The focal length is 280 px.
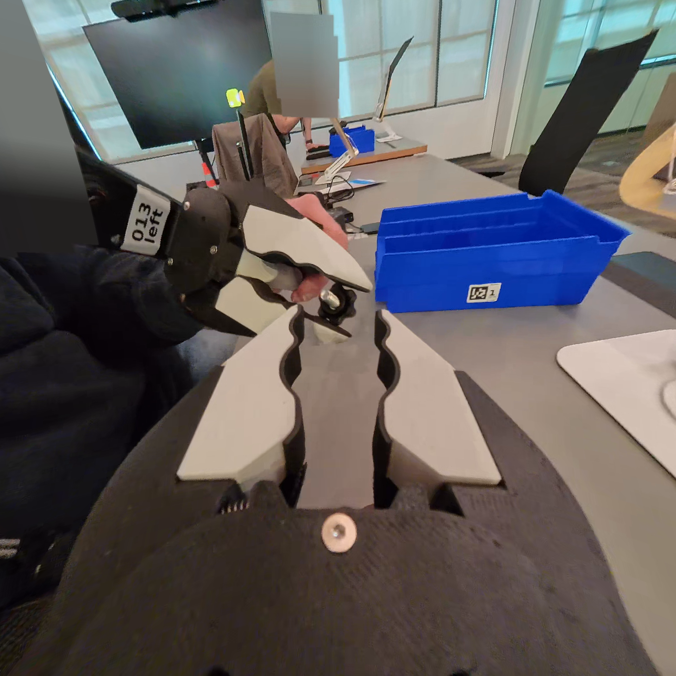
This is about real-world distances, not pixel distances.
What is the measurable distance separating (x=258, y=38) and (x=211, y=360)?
368.6cm

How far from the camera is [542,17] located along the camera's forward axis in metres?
3.503

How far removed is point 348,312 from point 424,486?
4.12 inches

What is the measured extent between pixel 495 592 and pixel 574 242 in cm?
41.2

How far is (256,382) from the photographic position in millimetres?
87

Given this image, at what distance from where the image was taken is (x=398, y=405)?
0.262 feet

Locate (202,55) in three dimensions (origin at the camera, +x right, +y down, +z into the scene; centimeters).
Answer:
(-131.5, -274.9, 276.3)

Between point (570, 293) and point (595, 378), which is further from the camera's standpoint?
point (570, 293)

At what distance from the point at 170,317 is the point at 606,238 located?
536 millimetres

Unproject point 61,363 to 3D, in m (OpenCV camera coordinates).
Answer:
(-0.234, 0.021, 0.240)

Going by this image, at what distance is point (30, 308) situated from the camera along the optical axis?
0.239 m

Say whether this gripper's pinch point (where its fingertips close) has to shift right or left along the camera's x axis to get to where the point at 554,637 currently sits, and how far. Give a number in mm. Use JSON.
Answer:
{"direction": "right", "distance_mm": 29}

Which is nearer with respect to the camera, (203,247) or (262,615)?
(262,615)

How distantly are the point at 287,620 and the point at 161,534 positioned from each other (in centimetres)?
2.9

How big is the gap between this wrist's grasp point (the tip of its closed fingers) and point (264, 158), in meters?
2.077

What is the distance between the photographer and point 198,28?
265.5cm

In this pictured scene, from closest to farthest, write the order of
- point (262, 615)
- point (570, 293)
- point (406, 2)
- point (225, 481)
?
point (262, 615), point (225, 481), point (570, 293), point (406, 2)

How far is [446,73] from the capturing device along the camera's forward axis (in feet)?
13.269

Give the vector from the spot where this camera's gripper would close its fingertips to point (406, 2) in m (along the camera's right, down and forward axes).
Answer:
(0.873, -4.262, 3.465)

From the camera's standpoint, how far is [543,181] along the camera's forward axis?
106.3 centimetres

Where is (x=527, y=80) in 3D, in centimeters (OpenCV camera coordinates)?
(258.9, -352.9, 388.1)

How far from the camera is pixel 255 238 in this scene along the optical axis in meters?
0.173

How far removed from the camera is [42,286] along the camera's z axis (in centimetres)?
28.8

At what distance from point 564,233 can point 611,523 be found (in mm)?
402

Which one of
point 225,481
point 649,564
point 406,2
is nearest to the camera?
point 225,481

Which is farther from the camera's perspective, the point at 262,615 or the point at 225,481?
the point at 225,481

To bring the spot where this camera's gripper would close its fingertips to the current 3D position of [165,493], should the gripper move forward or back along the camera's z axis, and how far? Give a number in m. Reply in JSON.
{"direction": "back", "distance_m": 0.094}
